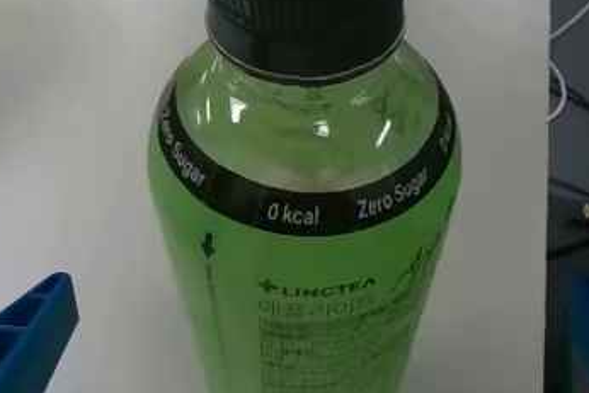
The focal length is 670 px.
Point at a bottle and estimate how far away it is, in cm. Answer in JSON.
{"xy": [305, 189], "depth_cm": 10.9}
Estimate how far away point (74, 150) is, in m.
0.327
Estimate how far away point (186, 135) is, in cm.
11.6
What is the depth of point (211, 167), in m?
0.112
